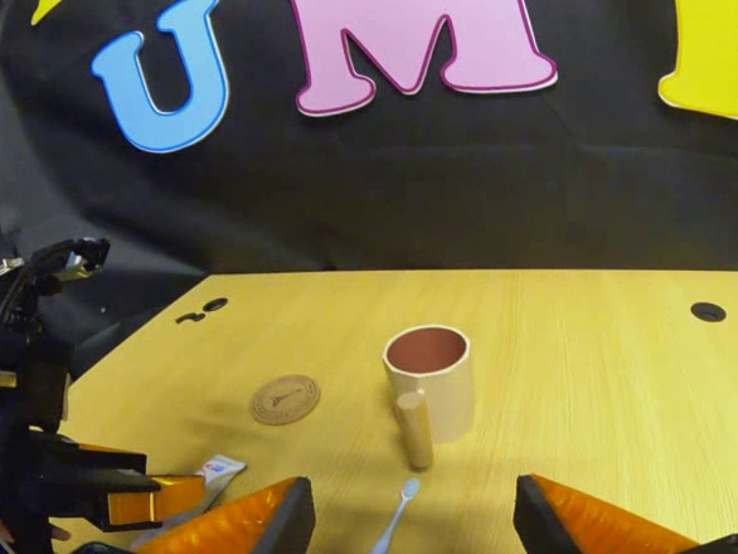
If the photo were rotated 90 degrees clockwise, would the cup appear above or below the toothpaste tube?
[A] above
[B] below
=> [B]
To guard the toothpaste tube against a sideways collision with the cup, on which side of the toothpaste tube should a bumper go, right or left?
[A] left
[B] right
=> [B]
